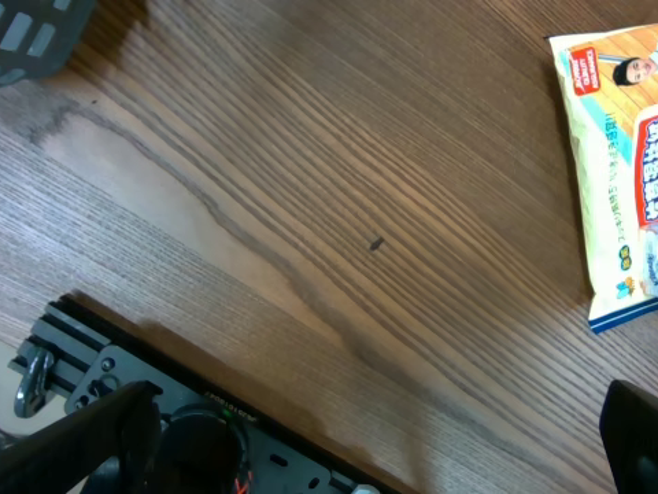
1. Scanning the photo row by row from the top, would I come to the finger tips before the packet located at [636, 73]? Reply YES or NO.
NO
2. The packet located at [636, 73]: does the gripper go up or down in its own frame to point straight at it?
up
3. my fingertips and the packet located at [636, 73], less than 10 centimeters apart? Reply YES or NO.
NO
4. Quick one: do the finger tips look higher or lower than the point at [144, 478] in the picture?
higher
